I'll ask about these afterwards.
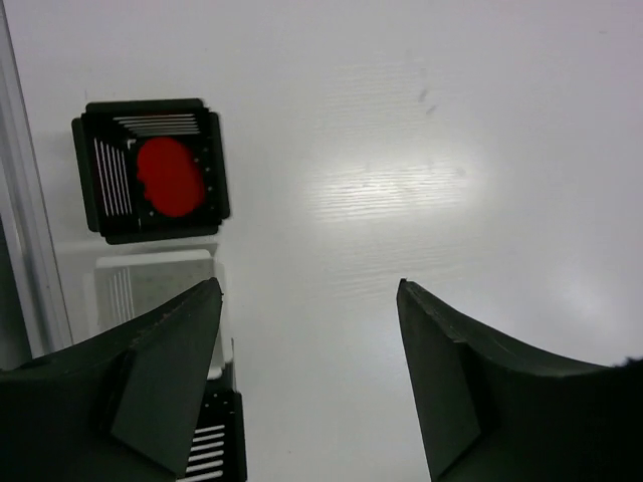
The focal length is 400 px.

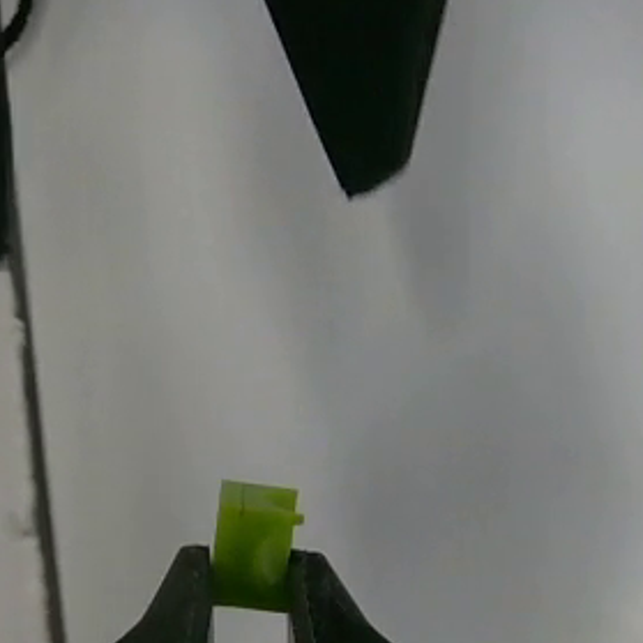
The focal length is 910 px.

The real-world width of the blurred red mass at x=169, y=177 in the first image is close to 43 millimeters.
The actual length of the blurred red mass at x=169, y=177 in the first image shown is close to 61 millimeters.
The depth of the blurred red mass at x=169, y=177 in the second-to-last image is 299 millimeters.
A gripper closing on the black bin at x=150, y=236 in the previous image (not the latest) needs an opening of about 84 millimeters.
